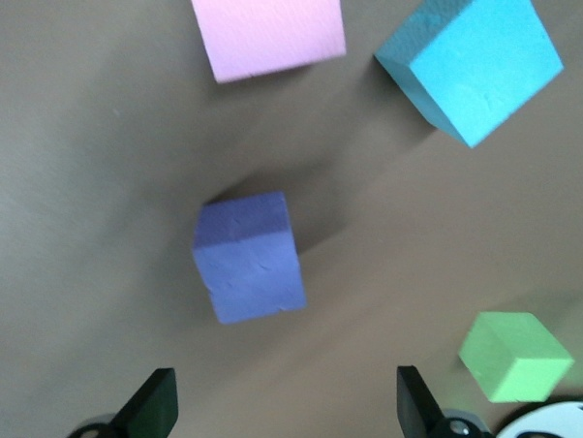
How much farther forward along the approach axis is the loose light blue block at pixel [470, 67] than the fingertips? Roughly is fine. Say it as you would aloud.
Three centimetres
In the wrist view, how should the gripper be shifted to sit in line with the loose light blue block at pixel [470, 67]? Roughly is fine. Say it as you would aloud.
Nine centimetres to the right / fourteen centimetres up
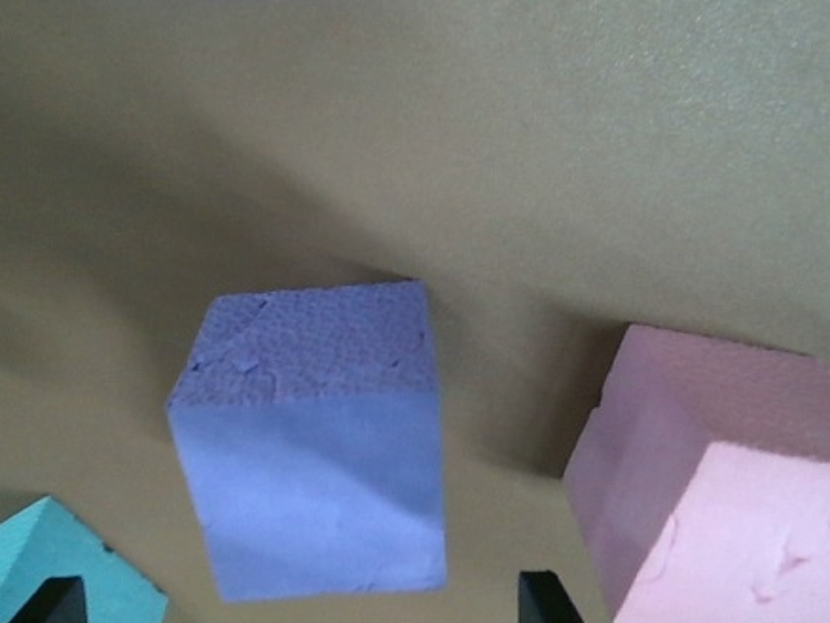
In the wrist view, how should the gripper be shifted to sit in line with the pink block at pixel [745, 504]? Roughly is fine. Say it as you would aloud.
Ten centimetres to the right / one centimetre up
